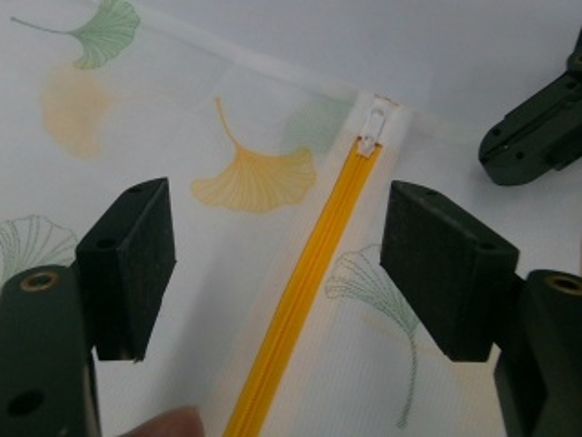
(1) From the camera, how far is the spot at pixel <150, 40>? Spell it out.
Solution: Twenty centimetres.
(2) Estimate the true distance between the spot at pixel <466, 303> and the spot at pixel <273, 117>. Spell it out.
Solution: Thirteen centimetres.
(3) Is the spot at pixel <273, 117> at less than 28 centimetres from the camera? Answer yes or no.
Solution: Yes.
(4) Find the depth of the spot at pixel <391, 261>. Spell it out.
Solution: Eleven centimetres.
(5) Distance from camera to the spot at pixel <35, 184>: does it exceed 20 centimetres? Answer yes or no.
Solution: No.
